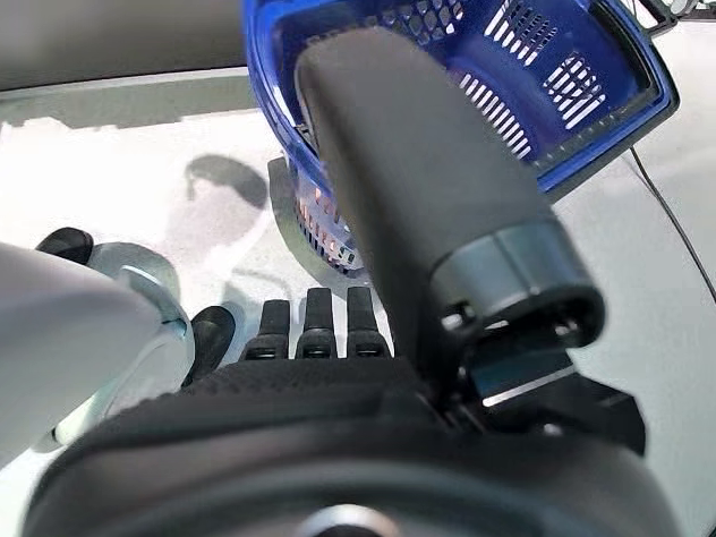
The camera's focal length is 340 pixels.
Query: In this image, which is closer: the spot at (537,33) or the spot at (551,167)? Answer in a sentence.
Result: The spot at (551,167) is in front.
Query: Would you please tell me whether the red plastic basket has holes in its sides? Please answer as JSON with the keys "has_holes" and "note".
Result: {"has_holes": true, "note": "The basket is blue, not red."}
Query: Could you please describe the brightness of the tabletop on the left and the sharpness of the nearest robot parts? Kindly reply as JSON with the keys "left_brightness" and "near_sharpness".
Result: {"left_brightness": "very bright, partly washed out", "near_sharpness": "blurry"}
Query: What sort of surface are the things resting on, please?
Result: A flat, whitish surface
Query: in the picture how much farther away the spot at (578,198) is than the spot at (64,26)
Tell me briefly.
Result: Something like 26.7 cm.
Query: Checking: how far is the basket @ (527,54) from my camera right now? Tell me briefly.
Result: Somewhere near 50.4 cm.
